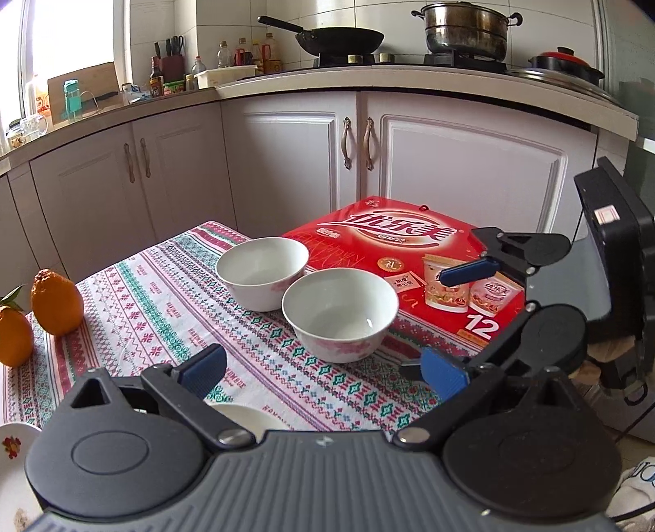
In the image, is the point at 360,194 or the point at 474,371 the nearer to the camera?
the point at 474,371

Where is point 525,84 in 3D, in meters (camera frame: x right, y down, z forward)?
(0.380, -0.361, 0.395)

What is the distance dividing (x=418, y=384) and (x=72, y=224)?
3.484ft

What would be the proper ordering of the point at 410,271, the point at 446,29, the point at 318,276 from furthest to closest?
the point at 446,29, the point at 410,271, the point at 318,276

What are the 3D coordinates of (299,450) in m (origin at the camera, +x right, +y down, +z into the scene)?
(-0.005, 0.035, 0.053)

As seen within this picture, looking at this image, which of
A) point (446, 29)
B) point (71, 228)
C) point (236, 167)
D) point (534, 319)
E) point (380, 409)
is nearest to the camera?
point (534, 319)

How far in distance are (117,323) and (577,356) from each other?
0.458 metres

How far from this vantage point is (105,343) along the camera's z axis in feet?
0.981

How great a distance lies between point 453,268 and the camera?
0.820 ft

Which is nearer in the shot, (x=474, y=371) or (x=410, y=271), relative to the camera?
(x=474, y=371)

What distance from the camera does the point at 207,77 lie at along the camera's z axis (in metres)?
0.931

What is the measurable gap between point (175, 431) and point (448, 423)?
64 mm

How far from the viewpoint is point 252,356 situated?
296 millimetres

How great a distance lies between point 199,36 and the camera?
0.979 metres

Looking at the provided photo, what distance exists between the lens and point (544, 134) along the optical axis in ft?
1.497

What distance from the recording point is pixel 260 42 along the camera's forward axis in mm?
1180

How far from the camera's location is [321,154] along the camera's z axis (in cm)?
84.0

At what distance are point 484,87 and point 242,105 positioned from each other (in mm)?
817

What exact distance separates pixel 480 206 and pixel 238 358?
61.4 centimetres

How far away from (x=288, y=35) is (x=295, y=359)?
1551 mm

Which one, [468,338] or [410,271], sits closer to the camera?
[468,338]

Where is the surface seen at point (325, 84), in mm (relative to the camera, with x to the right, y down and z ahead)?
(3, -487, 673)

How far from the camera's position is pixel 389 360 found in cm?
28.4
